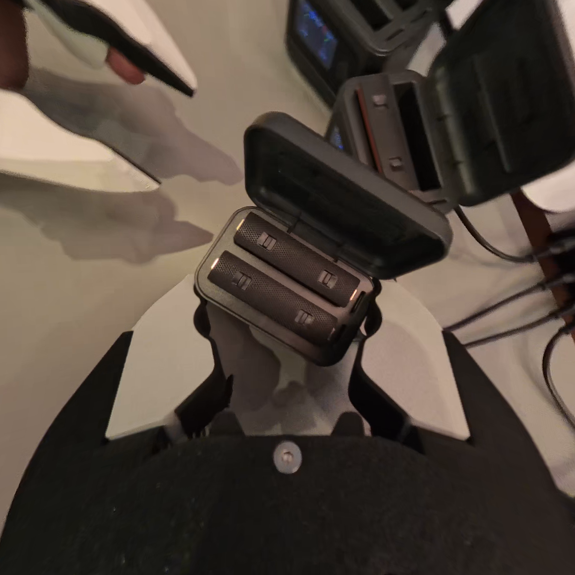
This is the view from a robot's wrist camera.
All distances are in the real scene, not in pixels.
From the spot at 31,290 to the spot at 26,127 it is 10.8 cm.
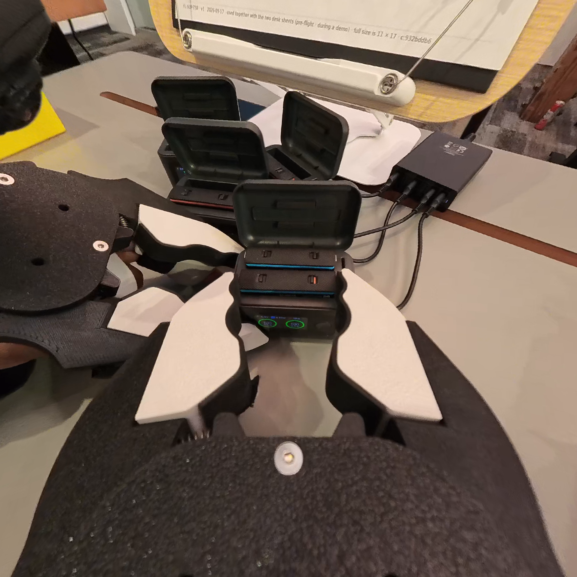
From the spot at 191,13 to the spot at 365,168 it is 22.3 cm.
